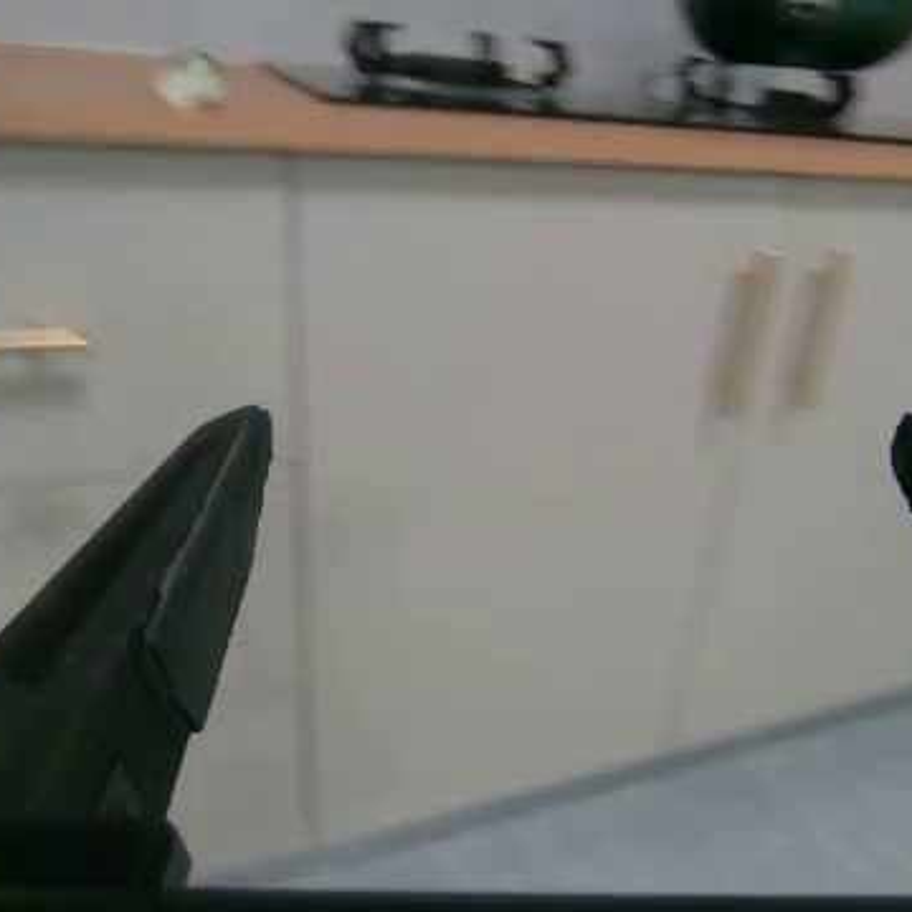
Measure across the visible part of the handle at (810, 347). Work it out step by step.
Physical size ≈ 16.9 cm
Opposite edges: (795, 406), (836, 250)
Size in pixels = sqrt((836 - 795)^2 + (406 - 250)^2) = 161 px
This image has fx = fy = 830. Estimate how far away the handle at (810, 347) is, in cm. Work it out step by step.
Depth = focal length * physical size / size in pixels = 830 * 16.9 / 161 = 87.1 cm
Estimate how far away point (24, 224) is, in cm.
50.7
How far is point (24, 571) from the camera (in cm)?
61.5
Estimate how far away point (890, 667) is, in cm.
127.1
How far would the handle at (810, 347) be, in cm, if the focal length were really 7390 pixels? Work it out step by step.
Depth = focal length * physical size / size in pixels = 7390 * 16.9 / 161 = 775.7 cm
